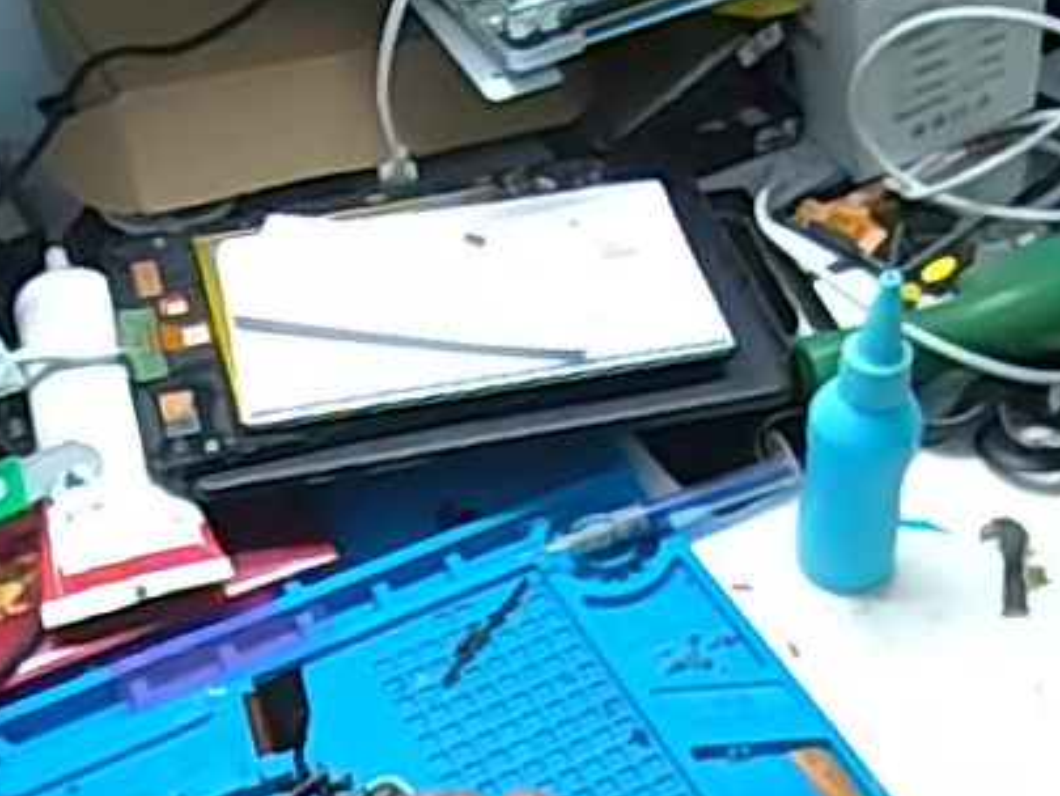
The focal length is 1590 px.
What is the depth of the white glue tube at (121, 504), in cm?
54.8
